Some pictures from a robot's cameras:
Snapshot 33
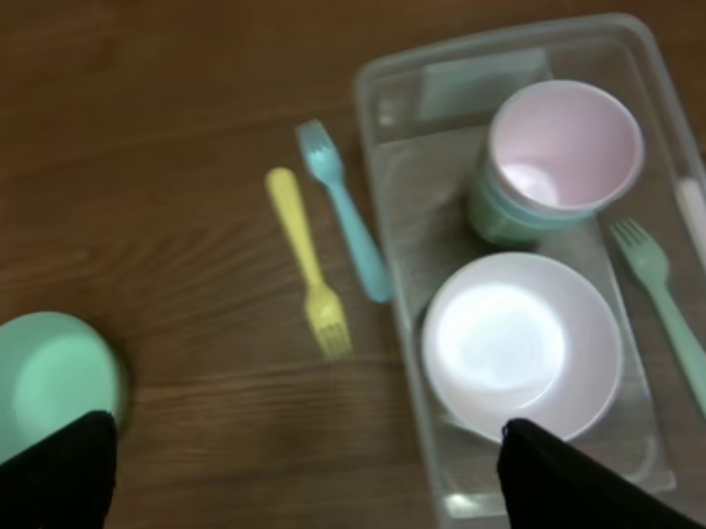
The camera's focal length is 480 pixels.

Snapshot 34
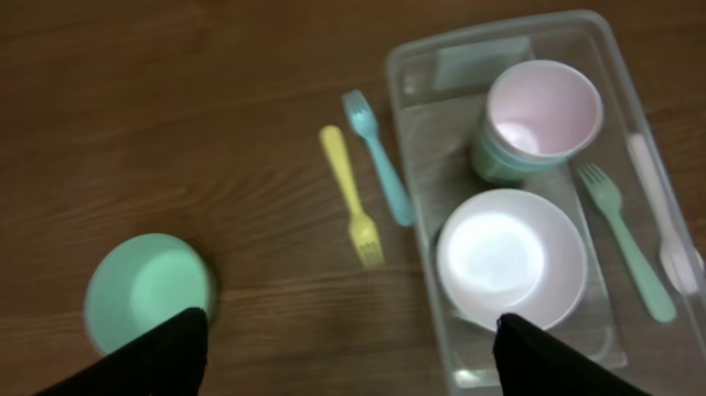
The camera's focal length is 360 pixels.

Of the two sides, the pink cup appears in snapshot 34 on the right.
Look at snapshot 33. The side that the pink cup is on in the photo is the right.
